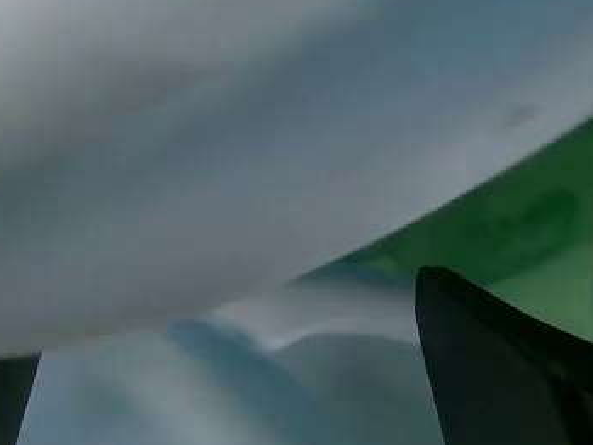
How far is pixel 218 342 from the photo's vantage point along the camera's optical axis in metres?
0.164

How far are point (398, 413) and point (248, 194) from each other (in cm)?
9.9

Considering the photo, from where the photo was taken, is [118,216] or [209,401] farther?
[209,401]

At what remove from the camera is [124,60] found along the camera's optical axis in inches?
3.82

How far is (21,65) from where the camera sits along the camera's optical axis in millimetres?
96

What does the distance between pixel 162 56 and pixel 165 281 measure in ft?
0.123

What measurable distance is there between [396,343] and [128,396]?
0.070 metres

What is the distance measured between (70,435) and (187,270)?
3.35 inches

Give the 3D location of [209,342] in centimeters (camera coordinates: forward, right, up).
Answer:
(16.4, -2.2, -2.9)

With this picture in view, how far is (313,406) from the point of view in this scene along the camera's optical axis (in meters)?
0.176

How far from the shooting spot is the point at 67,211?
10.2 centimetres

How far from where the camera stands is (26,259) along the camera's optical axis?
104mm

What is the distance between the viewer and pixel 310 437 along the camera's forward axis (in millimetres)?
177

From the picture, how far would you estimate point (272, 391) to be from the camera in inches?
6.77

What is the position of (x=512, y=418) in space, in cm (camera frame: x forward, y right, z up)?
(9.7, 3.1, -2.8)

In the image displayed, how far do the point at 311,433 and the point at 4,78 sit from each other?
122 millimetres

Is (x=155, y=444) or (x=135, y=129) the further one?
(x=155, y=444)

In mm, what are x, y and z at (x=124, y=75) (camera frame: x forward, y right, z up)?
(97, -26, 22)

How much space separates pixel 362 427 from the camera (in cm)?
18.1

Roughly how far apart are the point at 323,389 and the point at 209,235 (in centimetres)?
8.2

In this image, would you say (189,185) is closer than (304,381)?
Yes
